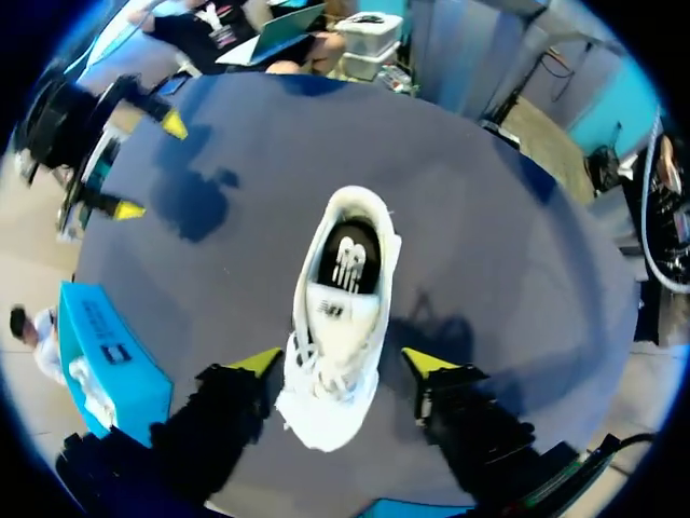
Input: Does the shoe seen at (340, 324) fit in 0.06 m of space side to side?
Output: No
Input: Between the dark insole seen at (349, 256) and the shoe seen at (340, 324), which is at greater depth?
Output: dark insole
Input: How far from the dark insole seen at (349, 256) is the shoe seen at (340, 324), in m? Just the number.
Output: 0.086
